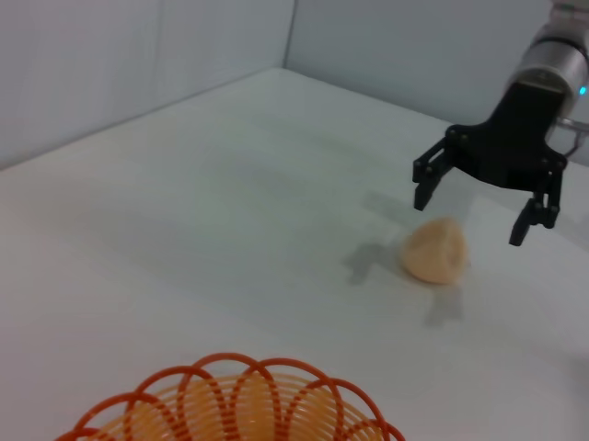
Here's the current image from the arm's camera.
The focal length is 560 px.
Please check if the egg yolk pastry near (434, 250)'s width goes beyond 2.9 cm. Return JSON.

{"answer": true}

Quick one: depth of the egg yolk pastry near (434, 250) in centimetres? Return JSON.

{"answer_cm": 44.4}

